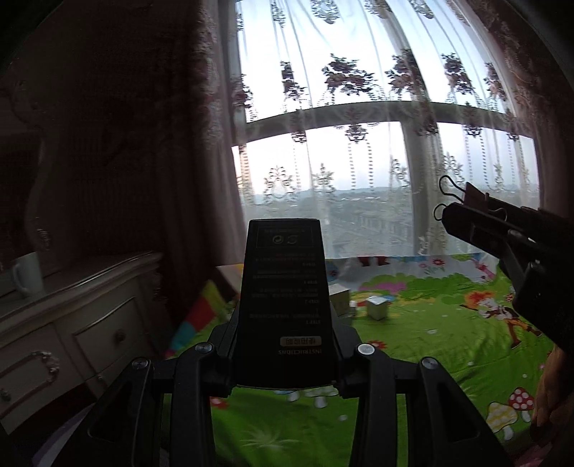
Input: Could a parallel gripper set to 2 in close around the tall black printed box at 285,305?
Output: yes
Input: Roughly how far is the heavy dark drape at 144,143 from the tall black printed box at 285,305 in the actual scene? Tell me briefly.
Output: Roughly 27.3 in in a straight line.
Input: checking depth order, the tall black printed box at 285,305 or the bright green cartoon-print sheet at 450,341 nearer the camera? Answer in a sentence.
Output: I'd say the tall black printed box.
